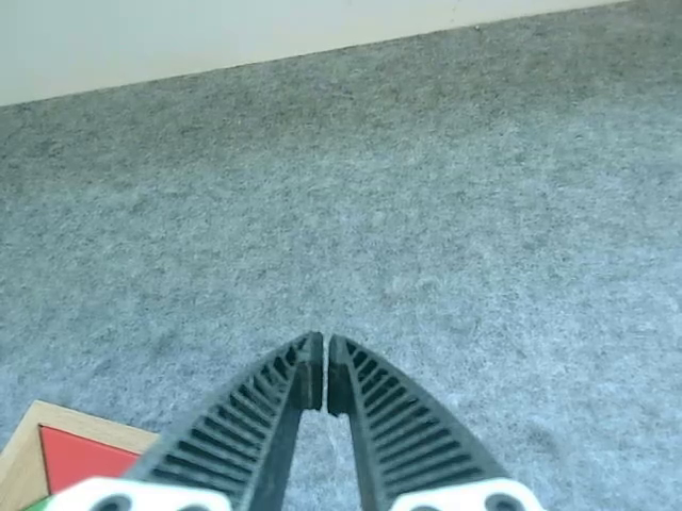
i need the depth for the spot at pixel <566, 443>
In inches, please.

7 inches

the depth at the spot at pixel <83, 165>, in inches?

13 inches

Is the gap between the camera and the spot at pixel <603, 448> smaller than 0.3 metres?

yes

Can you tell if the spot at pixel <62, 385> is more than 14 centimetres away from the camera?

yes

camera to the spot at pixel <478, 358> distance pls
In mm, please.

214 millimetres

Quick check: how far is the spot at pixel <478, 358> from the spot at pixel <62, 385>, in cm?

20 centimetres

